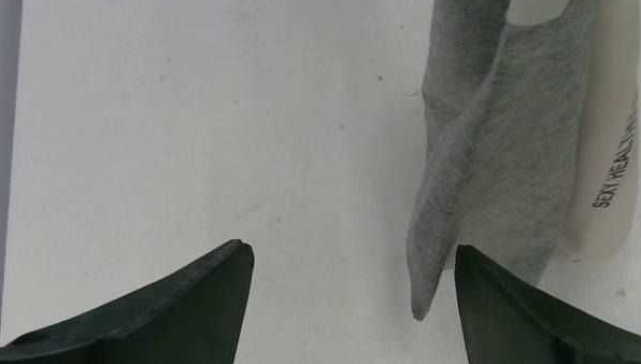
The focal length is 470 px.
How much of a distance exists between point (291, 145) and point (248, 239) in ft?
0.262

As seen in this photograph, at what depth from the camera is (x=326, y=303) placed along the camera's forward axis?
0.336 meters

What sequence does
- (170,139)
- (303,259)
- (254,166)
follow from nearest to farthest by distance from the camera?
1. (303,259)
2. (254,166)
3. (170,139)

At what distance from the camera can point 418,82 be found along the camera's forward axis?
34.1cm

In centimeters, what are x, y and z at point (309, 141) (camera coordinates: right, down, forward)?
(-0.8, -3.1, 36.4)

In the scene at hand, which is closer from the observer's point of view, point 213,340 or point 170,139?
point 213,340

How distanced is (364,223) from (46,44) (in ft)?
1.211

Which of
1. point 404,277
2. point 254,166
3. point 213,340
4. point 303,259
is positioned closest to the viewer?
point 213,340

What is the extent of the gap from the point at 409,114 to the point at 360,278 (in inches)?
4.88

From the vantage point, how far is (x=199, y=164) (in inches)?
15.57

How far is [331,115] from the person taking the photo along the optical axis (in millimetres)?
361

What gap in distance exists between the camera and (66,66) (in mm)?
469

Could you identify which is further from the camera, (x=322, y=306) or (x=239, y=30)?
(x=239, y=30)

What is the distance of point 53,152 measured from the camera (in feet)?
1.492

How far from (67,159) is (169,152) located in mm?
110

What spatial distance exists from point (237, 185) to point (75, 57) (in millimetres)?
222

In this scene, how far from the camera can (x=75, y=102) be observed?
45.6cm

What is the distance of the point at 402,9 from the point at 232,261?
0.940 ft

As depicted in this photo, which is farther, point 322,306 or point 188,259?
point 188,259

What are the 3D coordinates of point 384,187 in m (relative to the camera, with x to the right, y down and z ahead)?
(0.047, 0.005, 0.336)

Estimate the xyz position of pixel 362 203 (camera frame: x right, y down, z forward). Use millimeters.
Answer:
(32, 16, 339)

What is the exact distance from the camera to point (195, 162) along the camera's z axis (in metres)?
0.398

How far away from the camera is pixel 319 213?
35.0cm
